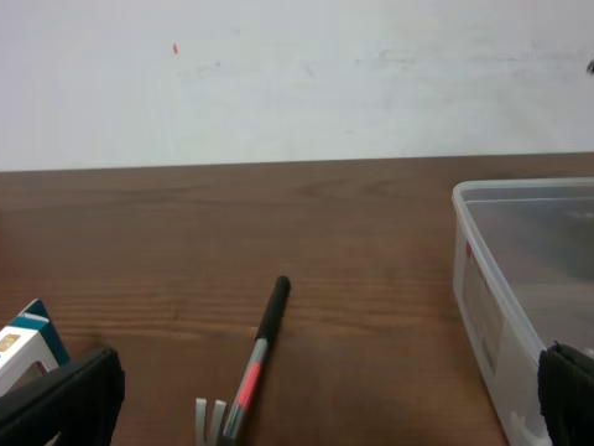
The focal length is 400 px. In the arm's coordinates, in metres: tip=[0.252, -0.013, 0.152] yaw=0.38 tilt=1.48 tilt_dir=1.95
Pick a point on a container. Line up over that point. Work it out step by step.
Container: at (577, 274)
Spot straight below the gripper: below the image
Error right in the image ≈ 0.212 m
Error up in the image ≈ 0.224 m
Image right, in the arm's axes = (cos(yaw), sin(yaw)) = (cos(0.38), sin(0.38)) = (0.929, 0.371)
Image up, in the arm's axes = (-sin(yaw), cos(yaw)) = (-0.371, 0.929)
Move = error right × image right + error up × image up = 0.212 × (0.929, 0.371) + 0.224 × (-0.371, 0.929) = (0.114, 0.287) m
New position = tip + move = (0.252, -0.013) + (0.114, 0.287) = (0.366, 0.274) m
Length of the move = √(0.114² + 0.287²) = 0.309 m
Lined up before the move (within 0.02 m)? 0.309 ≥ 0.02, so no
